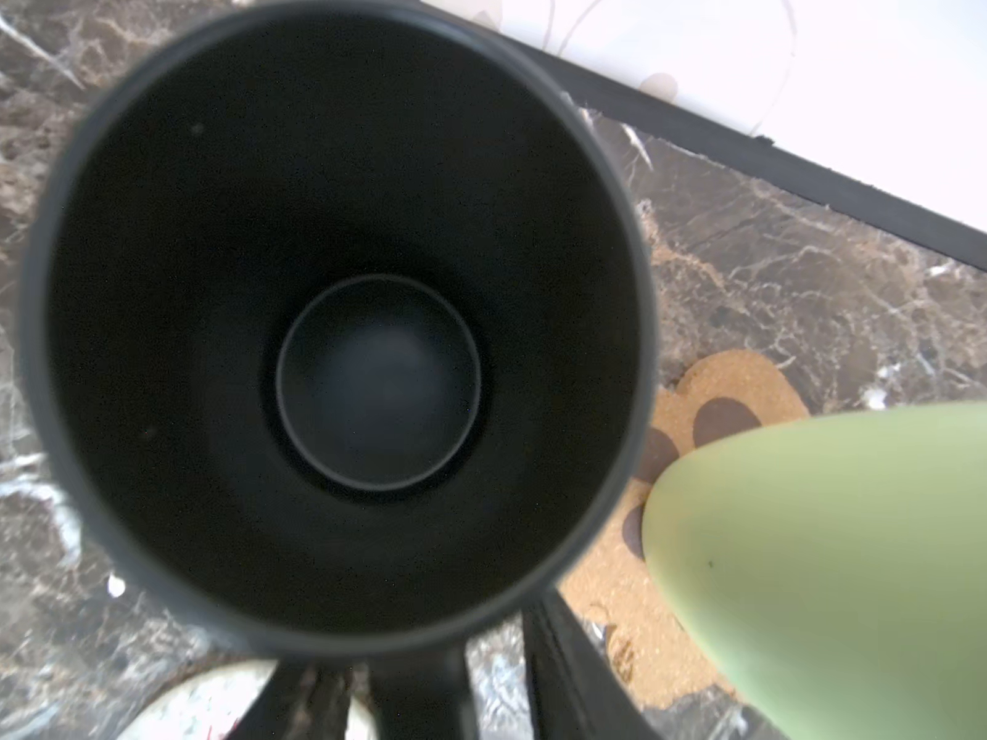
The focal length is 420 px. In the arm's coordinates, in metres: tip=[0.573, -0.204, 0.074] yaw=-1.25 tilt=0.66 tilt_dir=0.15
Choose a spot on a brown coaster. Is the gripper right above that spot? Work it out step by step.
Brown coaster: at (733, 394)
Spot straight below the gripper: (435, 610)
Offset right in the image ≈ 0.123 m
Offset up in the image ≈ 0.053 m
Image right, in the arm's axes = (cos(yaw), sin(yaw)) = (cos(-1.25), sin(-1.25)) = (0.315, -0.949)
Image up, in the arm's axes = (-sin(yaw), cos(yaw)) = (0.949, 0.315)
Move = offset right × image right + offset up × image up = 0.123 × (0.315, -0.949) + 0.053 × (0.949, 0.315) = (0.089, -0.100) m
New position = tip + move = (0.573, -0.204) + (0.089, -0.100) = (0.662, -0.304) m
Distance to move = √(0.089² + (-0.100)²) = 0.134 m
Lined up (within 0.02 m)? 0.134 ≥ 0.02, so no
